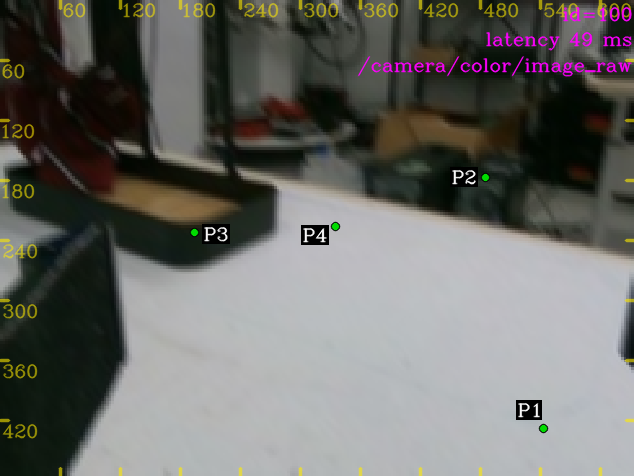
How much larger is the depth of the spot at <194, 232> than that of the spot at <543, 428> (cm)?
12.1 cm
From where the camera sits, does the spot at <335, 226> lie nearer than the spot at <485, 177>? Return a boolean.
true
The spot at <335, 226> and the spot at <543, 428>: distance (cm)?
23.4 cm
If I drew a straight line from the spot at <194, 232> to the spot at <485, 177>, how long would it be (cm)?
146.1 cm
